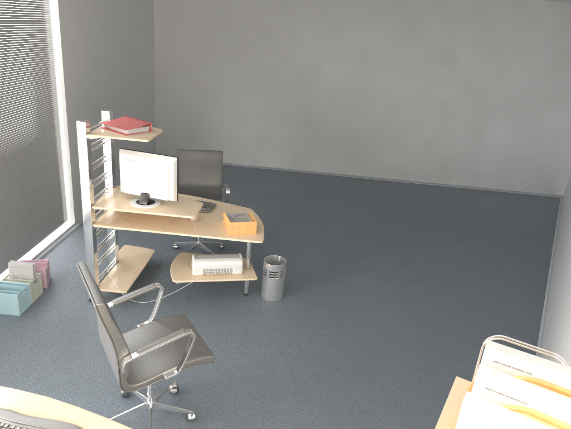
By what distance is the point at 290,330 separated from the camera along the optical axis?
13.5 ft

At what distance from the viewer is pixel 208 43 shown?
7823 mm

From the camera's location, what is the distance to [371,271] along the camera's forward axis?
5253 mm

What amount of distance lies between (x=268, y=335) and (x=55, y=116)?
3181 mm

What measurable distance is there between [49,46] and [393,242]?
14.1 ft

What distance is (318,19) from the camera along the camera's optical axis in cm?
761

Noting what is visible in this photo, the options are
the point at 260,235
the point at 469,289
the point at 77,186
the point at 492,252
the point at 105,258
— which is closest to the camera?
the point at 260,235

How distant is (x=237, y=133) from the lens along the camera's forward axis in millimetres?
8321

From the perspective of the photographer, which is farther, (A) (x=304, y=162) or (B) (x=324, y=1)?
(A) (x=304, y=162)

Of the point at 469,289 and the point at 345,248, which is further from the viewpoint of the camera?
the point at 345,248

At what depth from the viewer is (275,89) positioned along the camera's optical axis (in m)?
8.03

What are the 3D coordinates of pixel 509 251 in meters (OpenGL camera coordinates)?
(2.75, -0.45, -6.06)

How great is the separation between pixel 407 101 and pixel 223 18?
10.4 ft

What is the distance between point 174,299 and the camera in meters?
4.42

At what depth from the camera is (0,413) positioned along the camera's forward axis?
211cm

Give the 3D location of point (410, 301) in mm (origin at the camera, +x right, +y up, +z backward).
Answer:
(1202, -833, -4749)

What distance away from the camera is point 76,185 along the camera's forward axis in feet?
18.3

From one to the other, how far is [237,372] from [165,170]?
1665mm

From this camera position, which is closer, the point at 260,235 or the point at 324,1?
the point at 260,235

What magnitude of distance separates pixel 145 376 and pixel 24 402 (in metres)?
0.68

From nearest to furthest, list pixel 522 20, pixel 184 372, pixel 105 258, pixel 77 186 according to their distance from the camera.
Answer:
1. pixel 184 372
2. pixel 105 258
3. pixel 77 186
4. pixel 522 20

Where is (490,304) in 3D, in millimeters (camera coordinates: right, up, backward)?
(2006, -874, -4828)

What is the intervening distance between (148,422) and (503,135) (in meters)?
7.17
